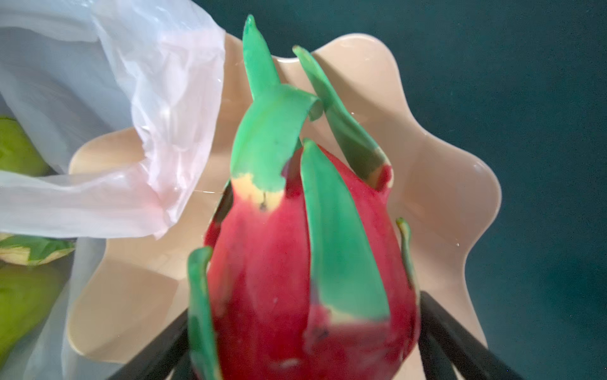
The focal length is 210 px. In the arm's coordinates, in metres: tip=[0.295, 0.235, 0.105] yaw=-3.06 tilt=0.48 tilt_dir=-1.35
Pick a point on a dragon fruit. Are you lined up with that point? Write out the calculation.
Dragon fruit: pixel (304, 298)
Spot straight below the gripper: (305, 306)
Error right in the image ≈ 0.001 m
Error up in the image ≈ 0.018 m
Image right, in the arm's axes = (cos(yaw), sin(yaw)) = (cos(-3.06), sin(-3.06)) = (-0.997, -0.082)
Image up, in the arm's axes = (-sin(yaw), cos(yaw)) = (0.082, -0.997)
Move = error right × image right + error up × image up = 0.001 × (-0.997, -0.082) + 0.018 × (0.082, -0.997) = (0.000, -0.018) m
New position = tip + move = (0.295, 0.235) + (0.000, -0.018) = (0.295, 0.217) m
Distance to move = √(0.000² + (-0.018)²) = 0.018 m
Lined up (within 0.02 m)? 0.018 < 0.02, so yes
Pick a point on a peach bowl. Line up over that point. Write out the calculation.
Peach bowl: pixel (131, 281)
Spot straight below the gripper: (305, 306)
Error right in the image ≈ -0.130 m
Error up in the image ≈ -0.013 m, ignoring height (the point only appears above the landing spot because of the viewpoint)
Image right, in the arm's axes = (cos(yaw), sin(yaw)) = (cos(-3.06), sin(-3.06)) = (-0.997, -0.082)
Image up, in the arm's axes = (-sin(yaw), cos(yaw)) = (0.082, -0.997)
Move = error right × image right + error up × image up = -0.130 × (-0.997, -0.082) + (-0.013) × (0.082, -0.997) = (0.129, 0.024) m
New position = tip + move = (0.295, 0.235) + (0.129, 0.024) = (0.424, 0.259) m
Distance to move = √(0.129² + 0.024²) = 0.131 m
Lined up to begin with (within 0.02 m)? 0.131 ≥ 0.02, so no
